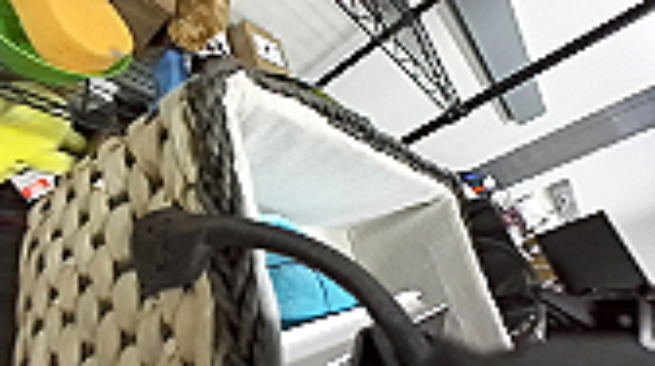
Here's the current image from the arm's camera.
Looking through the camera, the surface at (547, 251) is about 1.98 m away.
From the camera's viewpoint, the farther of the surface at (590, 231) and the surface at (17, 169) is the surface at (590, 231).
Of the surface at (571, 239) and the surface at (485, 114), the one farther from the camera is the surface at (571, 239).
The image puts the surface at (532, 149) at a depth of 1.81 m.
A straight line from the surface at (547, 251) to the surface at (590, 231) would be 0.23 m long.
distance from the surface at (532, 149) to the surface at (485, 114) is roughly 0.52 m
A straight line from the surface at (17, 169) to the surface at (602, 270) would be 2.41 m long.
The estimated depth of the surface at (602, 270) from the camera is 1.81 m.
